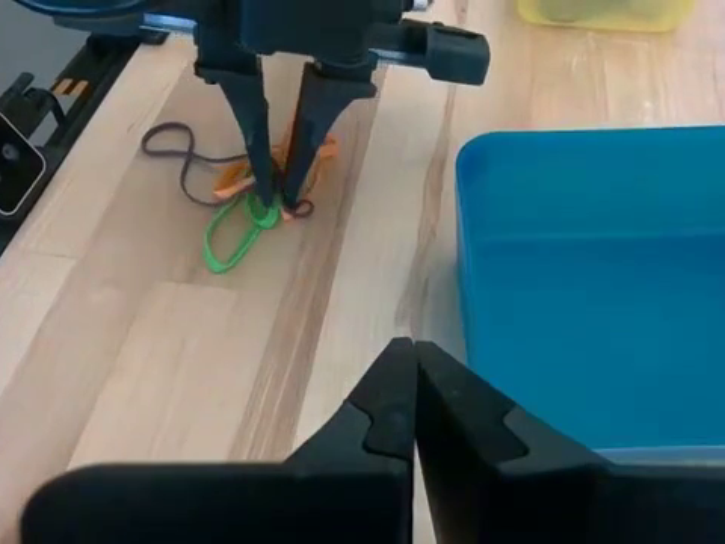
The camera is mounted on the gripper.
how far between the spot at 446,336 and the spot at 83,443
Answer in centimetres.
17

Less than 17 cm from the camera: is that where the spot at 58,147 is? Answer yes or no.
no

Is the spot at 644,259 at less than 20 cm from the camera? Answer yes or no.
no

